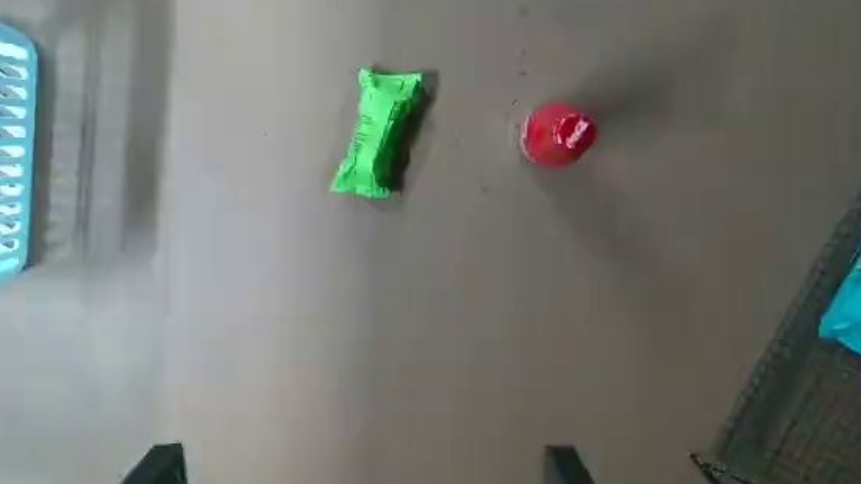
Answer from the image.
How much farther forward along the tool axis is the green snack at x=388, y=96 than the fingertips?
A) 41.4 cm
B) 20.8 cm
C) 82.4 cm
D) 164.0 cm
A)
